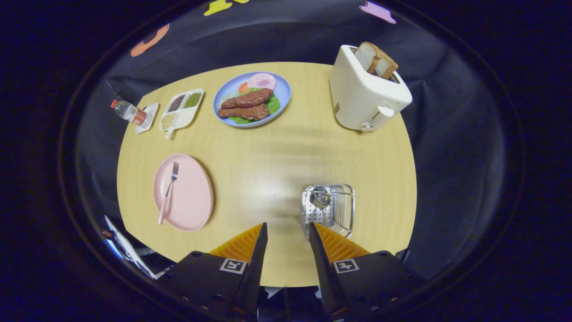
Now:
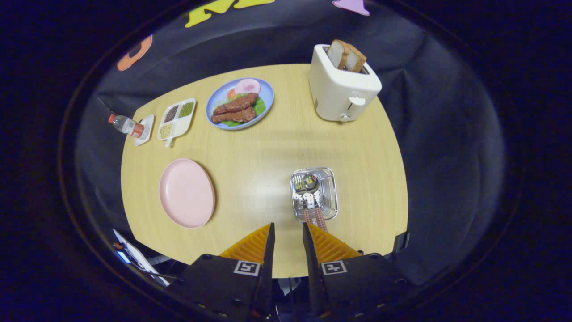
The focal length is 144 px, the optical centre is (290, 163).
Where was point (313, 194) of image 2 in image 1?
[324, 208]
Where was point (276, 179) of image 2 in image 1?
[283, 186]
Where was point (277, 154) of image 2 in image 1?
[288, 160]
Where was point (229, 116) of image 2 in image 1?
[239, 112]
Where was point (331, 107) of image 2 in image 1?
[356, 115]
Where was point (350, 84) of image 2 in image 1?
[380, 91]
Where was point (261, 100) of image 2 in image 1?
[276, 97]
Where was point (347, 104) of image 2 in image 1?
[373, 114]
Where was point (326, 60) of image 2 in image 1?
[356, 62]
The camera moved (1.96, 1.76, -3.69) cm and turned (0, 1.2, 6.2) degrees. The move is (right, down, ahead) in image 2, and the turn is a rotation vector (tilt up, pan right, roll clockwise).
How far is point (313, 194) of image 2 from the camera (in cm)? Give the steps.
Match in image 1: (324, 208)
Lens distortion: too large to triangulate
Estimated depth: about 31.0 cm
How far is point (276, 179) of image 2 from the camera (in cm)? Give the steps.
Match in image 1: (283, 186)
Lens distortion: small
With the camera's turn undone = (283, 186) rotated by (0, -1.2, -6.2) degrees = (283, 187)
Disparity in y = 187 - 179 = 8 px, too small to triangulate
Estimated depth: about 34.2 cm
